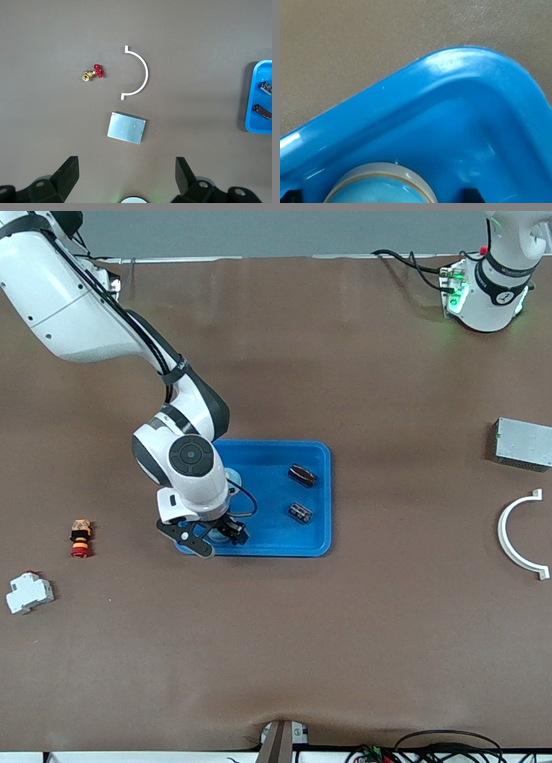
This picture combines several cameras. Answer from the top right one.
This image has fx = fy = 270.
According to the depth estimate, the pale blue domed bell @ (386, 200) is 5 inches from the camera.
